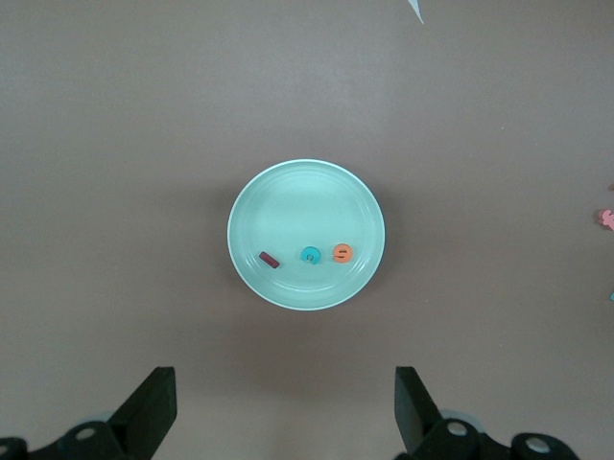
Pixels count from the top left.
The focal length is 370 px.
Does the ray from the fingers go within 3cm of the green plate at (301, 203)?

No.

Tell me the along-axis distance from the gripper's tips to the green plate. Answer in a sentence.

The approach-axis offset between the TCP and the green plate is 31.9cm.

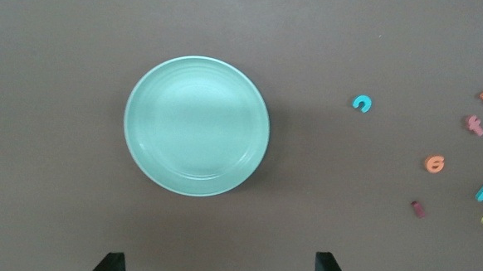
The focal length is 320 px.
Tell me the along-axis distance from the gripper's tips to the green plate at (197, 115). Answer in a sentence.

The approach-axis offset between the TCP and the green plate is 29.9cm.

